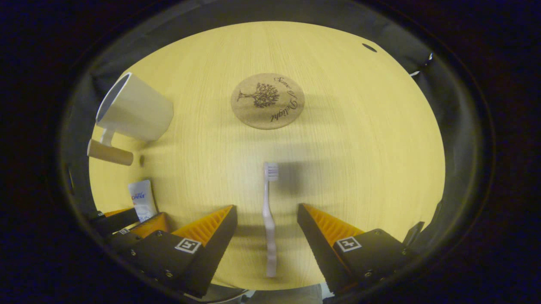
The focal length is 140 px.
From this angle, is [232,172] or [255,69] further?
[255,69]

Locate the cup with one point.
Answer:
(134,107)

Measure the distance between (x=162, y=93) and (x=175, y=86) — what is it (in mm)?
31

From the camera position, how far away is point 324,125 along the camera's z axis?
6.05 inches

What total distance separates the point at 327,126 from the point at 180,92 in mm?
222

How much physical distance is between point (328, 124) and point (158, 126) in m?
0.218

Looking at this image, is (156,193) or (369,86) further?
(369,86)

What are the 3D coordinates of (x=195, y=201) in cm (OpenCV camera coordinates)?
(-9.0, 6.7, 13.8)

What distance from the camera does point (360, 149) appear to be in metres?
0.148

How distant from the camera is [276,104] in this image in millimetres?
158

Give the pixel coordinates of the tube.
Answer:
(142,200)

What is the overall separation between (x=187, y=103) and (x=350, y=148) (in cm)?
22.9

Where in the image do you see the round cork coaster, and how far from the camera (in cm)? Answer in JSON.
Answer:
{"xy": [267, 100], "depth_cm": 15.9}

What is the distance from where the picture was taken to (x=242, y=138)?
0.498ft

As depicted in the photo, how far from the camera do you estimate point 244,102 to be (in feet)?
0.521

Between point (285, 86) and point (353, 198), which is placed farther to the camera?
point (285, 86)

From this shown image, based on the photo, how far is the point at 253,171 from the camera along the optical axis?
0.477ft

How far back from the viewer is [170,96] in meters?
0.165

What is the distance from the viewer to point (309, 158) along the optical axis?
148mm

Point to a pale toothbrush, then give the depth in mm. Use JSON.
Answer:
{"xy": [268, 221], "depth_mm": 134}

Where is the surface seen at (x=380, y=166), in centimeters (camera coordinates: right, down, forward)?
(14.9, 2.1, 14.4)
